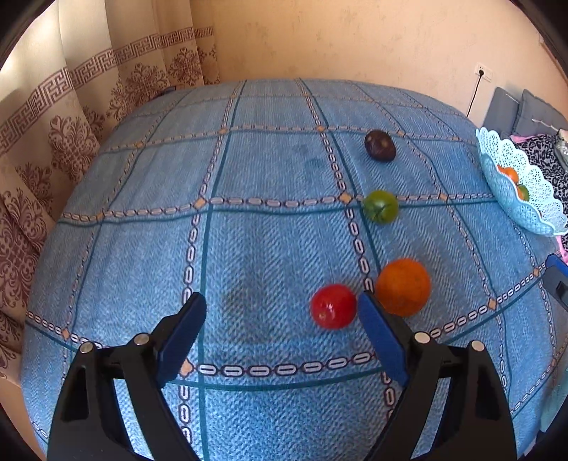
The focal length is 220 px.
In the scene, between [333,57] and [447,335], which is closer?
[447,335]

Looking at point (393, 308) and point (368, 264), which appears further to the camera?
point (368, 264)

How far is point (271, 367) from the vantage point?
0.113 m

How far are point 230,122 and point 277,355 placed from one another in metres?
0.277

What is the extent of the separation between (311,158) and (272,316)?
0.167 metres

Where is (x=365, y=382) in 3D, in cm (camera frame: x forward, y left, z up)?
(10.7, -5.2, -9.3)

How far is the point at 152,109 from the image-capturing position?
1.080 ft

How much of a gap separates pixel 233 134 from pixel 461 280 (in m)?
0.292

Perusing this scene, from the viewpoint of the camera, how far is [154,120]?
29.2 centimetres

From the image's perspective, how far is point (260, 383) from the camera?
0.107m

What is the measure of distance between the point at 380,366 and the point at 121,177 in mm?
321

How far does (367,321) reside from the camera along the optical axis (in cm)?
10.1

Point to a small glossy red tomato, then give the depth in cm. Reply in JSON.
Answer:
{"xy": [334, 307], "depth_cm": 11.6}

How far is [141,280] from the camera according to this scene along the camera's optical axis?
141mm

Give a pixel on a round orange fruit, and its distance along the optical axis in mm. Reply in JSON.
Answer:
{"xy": [403, 287], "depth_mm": 114}

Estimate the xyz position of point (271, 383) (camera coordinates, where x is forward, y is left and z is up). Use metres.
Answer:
(0.108, 0.006, -0.088)

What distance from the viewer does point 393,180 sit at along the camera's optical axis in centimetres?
20.6

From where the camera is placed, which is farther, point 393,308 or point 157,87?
point 157,87

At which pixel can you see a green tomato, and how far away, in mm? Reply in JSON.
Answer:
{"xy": [381, 206], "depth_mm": 160}

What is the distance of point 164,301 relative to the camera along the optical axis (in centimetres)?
13.3

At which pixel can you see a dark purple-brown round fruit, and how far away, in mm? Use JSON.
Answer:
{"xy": [380, 146], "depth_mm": 212}
